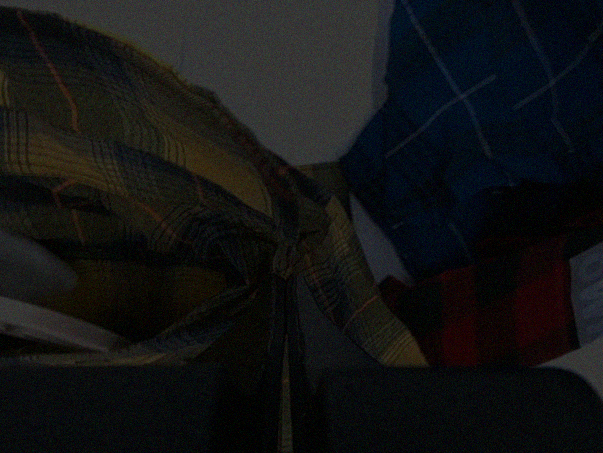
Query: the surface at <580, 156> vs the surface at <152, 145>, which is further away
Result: The surface at <580, 156>
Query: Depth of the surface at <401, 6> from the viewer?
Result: 14.6 inches
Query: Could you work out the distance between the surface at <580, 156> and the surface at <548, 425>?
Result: 12.7 inches
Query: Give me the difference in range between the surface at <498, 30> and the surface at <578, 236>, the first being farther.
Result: 3.0 inches
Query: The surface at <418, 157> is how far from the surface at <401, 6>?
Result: 4.8 inches
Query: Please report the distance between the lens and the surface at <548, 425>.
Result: 1.3 inches
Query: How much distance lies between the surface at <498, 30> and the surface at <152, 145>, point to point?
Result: 11.3 inches
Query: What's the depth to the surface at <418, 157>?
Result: 15.6 inches
